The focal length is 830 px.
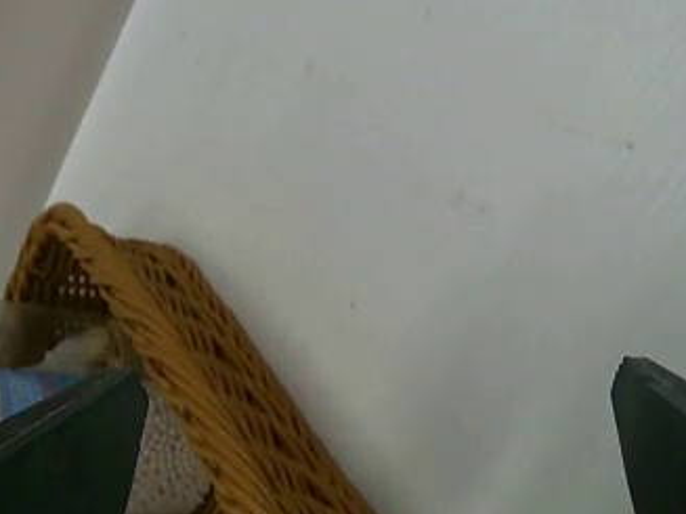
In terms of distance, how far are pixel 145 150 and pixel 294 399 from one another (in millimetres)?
216

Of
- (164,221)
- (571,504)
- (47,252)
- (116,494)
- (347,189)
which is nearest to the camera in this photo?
(116,494)

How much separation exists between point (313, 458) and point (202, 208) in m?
0.171

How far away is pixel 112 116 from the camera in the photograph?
1.750ft

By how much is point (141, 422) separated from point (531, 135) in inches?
6.46

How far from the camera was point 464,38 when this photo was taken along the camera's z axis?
0.974 feet

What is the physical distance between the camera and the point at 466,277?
0.273 meters

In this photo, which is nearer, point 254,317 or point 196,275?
point 254,317

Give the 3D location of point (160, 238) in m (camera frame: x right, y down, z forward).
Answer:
(-0.096, -0.010, 0.447)

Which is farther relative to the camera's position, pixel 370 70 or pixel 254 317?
pixel 254 317

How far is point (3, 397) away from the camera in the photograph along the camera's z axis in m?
0.303

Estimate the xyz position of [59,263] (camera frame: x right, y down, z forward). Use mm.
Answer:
(-141, 3, 422)

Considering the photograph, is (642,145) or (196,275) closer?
(642,145)

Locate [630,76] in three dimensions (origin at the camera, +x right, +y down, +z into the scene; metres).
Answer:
(0.085, -0.053, 0.239)

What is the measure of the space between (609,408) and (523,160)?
0.085 meters

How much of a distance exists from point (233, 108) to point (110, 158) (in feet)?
0.464

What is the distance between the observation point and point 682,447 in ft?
0.357

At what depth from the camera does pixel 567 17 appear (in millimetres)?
262

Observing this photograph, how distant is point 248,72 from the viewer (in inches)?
16.14

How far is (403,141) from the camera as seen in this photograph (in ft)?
1.021

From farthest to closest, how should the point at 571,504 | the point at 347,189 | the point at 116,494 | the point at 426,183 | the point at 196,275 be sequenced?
1. the point at 196,275
2. the point at 347,189
3. the point at 426,183
4. the point at 571,504
5. the point at 116,494

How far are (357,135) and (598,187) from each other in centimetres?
12.0

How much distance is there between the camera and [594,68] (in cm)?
24.9
